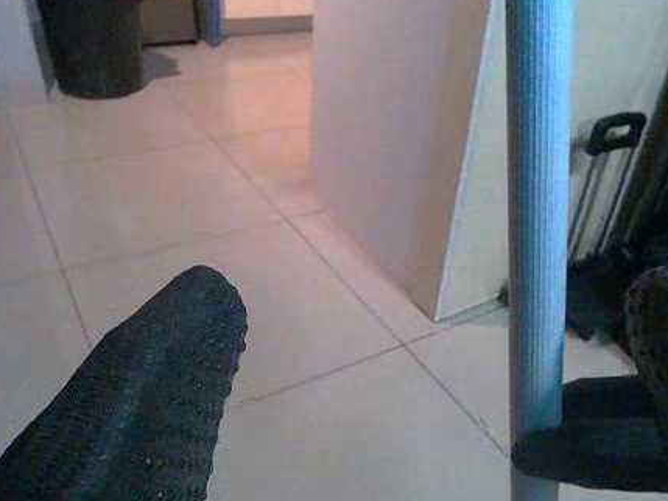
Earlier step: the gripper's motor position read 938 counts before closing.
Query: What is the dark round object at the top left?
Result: A bin-like container
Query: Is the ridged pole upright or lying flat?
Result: The ridged pole is upright.
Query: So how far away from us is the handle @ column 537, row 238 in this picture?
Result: Close to 18 cm.
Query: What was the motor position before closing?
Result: The motor position was 938 counts before closing.
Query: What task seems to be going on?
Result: Holding or moving a long pole
